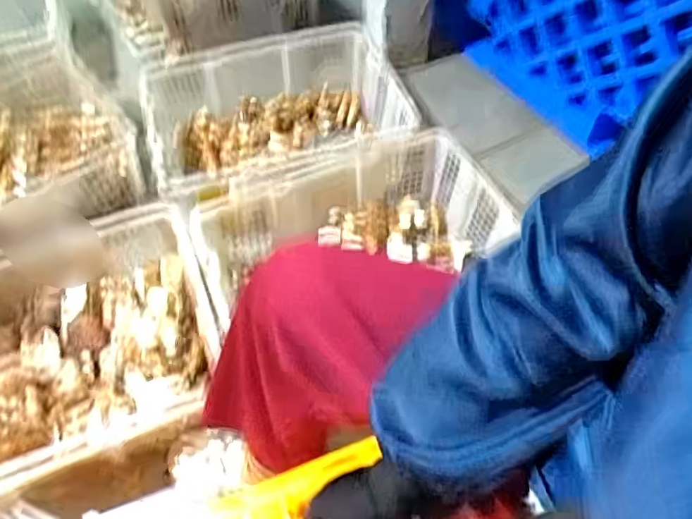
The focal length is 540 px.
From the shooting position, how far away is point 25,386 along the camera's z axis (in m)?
0.777

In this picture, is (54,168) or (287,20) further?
(287,20)

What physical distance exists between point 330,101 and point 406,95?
18.1cm

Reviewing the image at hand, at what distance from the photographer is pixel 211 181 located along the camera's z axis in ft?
3.046

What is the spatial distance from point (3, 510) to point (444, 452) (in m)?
0.698

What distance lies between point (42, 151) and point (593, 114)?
41.75 inches

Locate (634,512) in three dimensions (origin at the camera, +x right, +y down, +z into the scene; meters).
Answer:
(0.132, 0.116, 0.245)

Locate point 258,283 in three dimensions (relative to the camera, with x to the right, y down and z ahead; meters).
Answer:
(-0.075, 0.021, 0.457)

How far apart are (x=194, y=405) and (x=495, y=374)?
445 millimetres

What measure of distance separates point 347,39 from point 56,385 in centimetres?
84.8

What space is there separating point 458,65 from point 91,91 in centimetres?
81.6

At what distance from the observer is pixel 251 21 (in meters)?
1.346

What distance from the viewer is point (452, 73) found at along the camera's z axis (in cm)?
129.3

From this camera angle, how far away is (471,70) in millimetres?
1288

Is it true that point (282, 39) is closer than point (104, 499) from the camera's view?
No

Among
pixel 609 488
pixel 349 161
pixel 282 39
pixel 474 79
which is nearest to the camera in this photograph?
pixel 609 488

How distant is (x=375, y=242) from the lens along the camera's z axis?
95.8cm

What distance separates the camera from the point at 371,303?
43.2cm

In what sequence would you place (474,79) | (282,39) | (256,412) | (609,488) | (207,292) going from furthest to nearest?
(474,79)
(282,39)
(207,292)
(256,412)
(609,488)

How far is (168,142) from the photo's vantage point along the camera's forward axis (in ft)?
3.620

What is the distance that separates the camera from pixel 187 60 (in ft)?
3.522

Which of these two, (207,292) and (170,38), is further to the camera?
(170,38)

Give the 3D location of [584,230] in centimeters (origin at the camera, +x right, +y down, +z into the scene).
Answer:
(13.9, -1.7, 31.2)
